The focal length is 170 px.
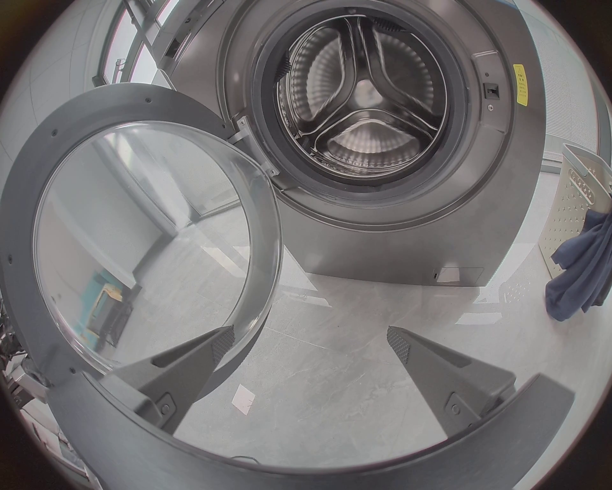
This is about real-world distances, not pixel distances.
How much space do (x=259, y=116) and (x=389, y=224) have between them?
0.310 metres

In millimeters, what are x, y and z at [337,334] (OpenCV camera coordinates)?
(91, 264, 450)

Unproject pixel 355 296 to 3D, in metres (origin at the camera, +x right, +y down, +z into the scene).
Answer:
(0.157, 0.165, 0.508)

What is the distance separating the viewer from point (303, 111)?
452 millimetres

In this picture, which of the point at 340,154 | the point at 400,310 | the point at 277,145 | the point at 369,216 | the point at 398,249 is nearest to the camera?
the point at 277,145

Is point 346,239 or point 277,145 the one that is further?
point 346,239

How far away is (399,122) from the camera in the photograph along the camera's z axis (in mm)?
358

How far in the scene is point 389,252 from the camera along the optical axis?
1.211 feet

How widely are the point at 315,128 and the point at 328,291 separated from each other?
1.820ft

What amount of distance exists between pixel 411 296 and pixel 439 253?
0.588 feet

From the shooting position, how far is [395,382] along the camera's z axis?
0.296 metres

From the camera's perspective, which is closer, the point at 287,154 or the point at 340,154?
the point at 287,154

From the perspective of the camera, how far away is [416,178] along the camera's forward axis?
21.5 cm

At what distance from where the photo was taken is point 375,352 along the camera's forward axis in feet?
1.212

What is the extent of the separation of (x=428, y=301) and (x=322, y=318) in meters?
0.325

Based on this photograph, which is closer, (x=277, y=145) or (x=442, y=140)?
(x=442, y=140)

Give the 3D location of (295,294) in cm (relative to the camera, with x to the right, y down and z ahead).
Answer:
(-4.1, 19.1, 61.5)

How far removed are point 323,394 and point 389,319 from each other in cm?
27.0

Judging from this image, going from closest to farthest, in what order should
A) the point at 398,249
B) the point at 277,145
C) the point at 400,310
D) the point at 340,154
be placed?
the point at 277,145, the point at 398,249, the point at 400,310, the point at 340,154

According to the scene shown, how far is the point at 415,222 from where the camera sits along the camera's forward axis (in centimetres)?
27.9

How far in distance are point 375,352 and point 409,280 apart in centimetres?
21.7

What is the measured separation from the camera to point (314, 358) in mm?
424

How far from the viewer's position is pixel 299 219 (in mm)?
401
